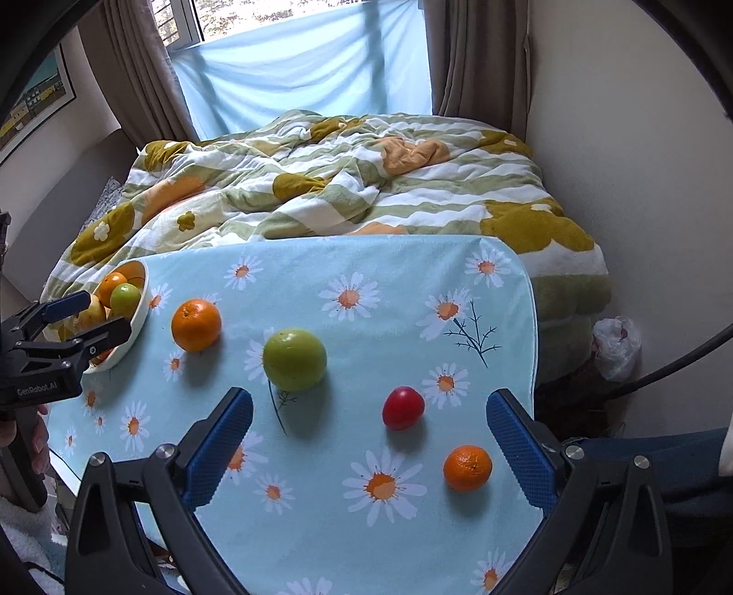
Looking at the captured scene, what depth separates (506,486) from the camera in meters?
0.172

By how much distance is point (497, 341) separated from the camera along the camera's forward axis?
242 millimetres

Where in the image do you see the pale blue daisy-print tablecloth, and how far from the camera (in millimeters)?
(412, 275), 293 millimeters

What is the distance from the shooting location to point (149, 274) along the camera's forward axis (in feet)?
1.171

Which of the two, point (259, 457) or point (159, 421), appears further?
point (159, 421)

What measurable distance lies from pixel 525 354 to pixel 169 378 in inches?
14.27

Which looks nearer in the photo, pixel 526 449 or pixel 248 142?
pixel 526 449

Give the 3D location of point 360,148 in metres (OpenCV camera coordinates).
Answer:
(-0.018, -0.468, 0.701)

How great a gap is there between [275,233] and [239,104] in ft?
4.076

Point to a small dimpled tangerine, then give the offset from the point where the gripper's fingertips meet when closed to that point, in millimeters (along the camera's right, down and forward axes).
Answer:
(467, 468), offset (69, 71, 35)

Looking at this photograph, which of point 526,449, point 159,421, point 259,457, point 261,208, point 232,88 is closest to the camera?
point 526,449

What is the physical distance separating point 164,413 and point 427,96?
1566 millimetres

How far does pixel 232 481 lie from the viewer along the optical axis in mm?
197

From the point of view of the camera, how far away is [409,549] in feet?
0.515

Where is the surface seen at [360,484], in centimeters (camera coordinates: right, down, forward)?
(-0.5, 13.5, 19.2)

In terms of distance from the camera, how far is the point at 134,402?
243 mm

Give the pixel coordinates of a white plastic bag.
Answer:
(616,346)

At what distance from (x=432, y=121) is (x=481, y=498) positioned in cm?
120.3

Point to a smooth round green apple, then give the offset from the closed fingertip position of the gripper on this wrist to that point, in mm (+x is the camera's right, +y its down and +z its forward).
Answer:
[294,359], offset (-56, -1, 78)

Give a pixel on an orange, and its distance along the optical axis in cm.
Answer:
[196, 325], 24.3 cm

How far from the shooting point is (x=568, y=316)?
40.2 cm

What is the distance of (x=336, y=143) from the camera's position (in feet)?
2.841
